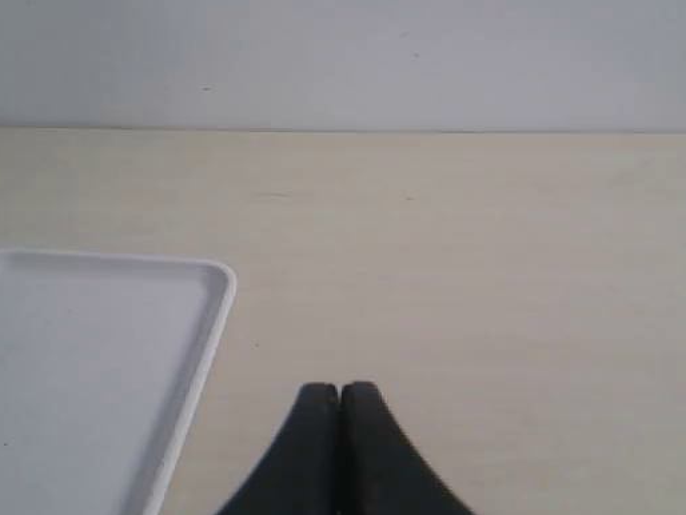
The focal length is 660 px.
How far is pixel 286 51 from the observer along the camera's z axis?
59.3 centimetres

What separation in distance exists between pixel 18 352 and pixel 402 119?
15.82 inches

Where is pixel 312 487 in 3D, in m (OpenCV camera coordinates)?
(-0.004, 0.029, 0.082)

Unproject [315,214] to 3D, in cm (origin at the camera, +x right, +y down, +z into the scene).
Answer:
(-2.2, -3.4, 51.7)

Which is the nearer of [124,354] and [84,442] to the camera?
[84,442]

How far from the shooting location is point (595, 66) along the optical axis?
1.981ft

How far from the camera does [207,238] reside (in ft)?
1.592

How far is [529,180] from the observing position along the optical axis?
1.872ft

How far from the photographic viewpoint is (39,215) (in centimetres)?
51.0

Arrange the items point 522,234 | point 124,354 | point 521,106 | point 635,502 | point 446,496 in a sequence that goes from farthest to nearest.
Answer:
point 521,106 > point 522,234 > point 124,354 > point 635,502 > point 446,496

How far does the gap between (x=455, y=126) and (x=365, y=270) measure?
25.0cm

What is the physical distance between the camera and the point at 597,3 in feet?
1.860

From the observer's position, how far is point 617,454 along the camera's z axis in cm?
33.1

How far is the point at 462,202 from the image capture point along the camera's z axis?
53.7 cm

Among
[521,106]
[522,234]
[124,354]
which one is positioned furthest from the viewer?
[521,106]

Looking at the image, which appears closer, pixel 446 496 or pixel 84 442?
pixel 446 496

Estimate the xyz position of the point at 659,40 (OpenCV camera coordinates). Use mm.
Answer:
(280, -192, 589)

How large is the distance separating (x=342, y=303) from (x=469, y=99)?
11.63 inches

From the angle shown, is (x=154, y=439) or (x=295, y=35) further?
(x=295, y=35)

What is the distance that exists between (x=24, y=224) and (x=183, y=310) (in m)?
0.171

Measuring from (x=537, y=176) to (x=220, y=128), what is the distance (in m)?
0.302

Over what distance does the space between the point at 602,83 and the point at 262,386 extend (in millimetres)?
446

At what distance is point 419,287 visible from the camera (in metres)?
0.439
